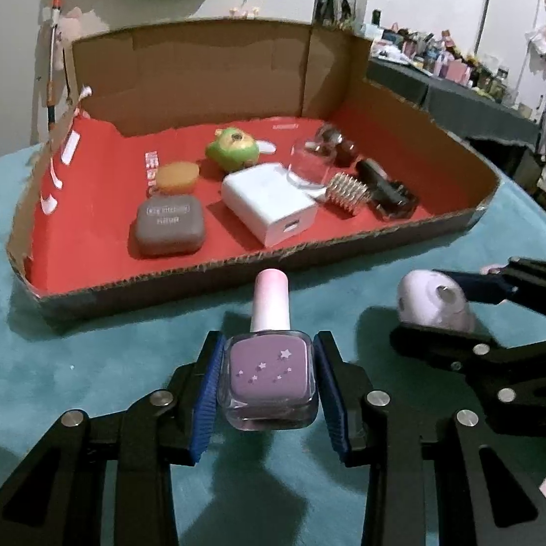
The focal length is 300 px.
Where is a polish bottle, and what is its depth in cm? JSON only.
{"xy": [271, 376], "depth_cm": 9.8}
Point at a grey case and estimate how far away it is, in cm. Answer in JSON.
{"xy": [168, 226], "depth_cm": 18.7}
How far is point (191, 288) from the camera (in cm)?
16.0
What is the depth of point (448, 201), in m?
0.26
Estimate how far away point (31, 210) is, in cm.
13.1
